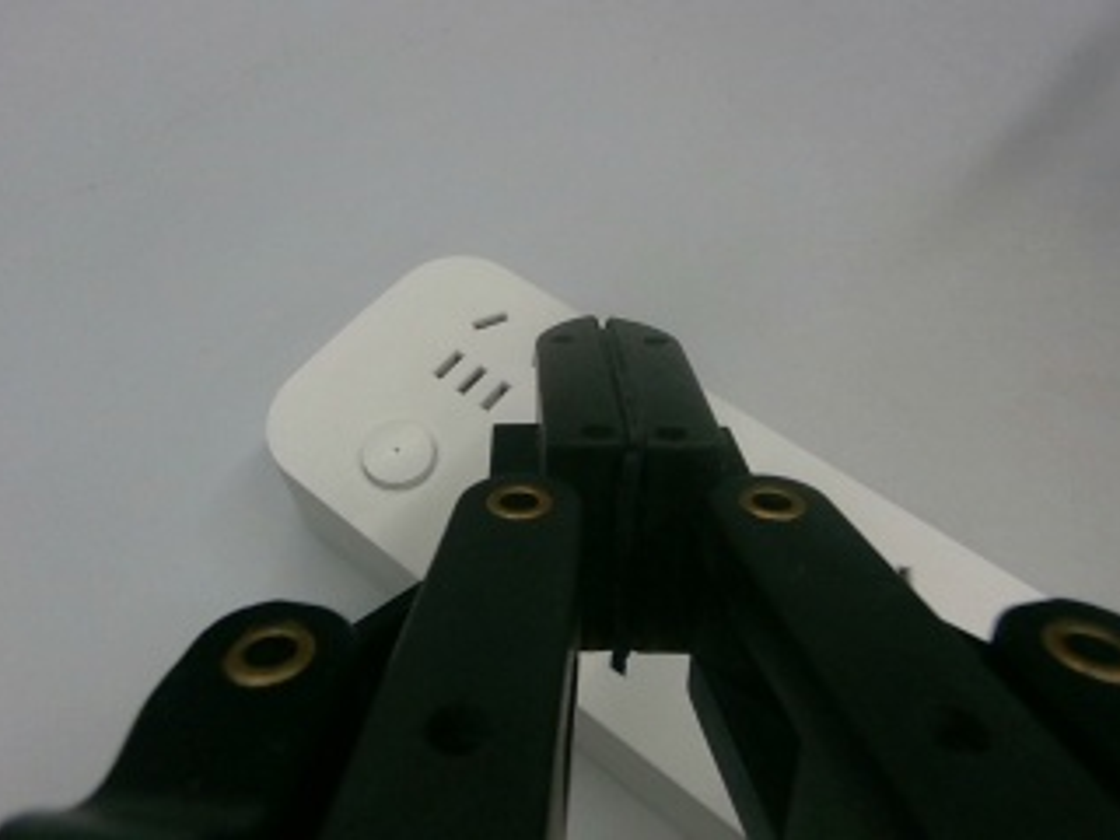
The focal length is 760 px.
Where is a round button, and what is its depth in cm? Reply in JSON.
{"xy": [397, 460], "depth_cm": 14.8}
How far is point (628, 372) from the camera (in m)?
0.097
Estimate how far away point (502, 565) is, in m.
0.067
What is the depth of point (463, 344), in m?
0.164
